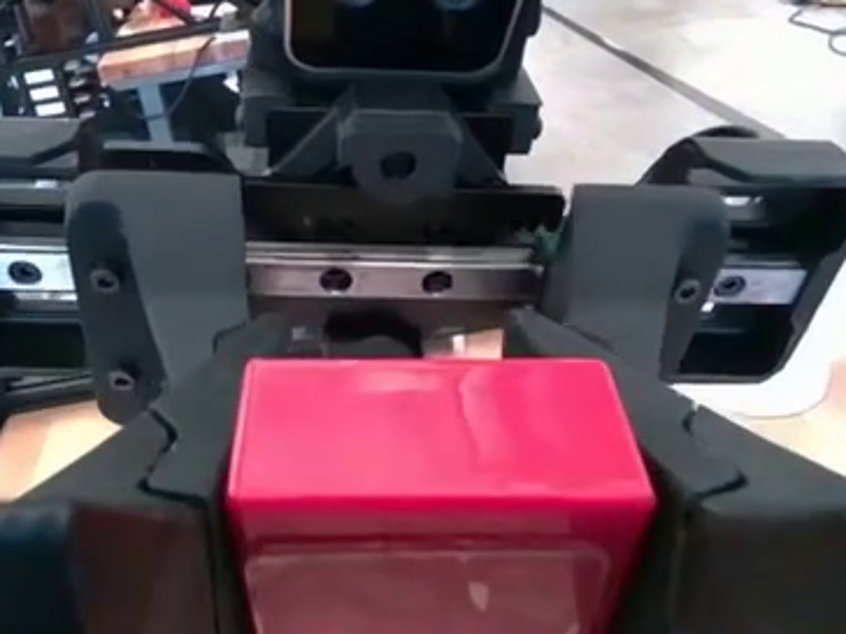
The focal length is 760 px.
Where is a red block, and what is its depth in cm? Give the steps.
Pixel: (440, 498)
Edge pixels: (228, 500), (651, 500)
Size in pixels = 651 - 228 = 423 px
Physical size ≈ 3.6 cm
Depth = focal length · physical size / size in pixels = 760 · 3.6 / 423 = 6.5 cm
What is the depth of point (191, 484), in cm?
6.1
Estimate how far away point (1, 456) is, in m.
0.62
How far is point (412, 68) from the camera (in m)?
0.15
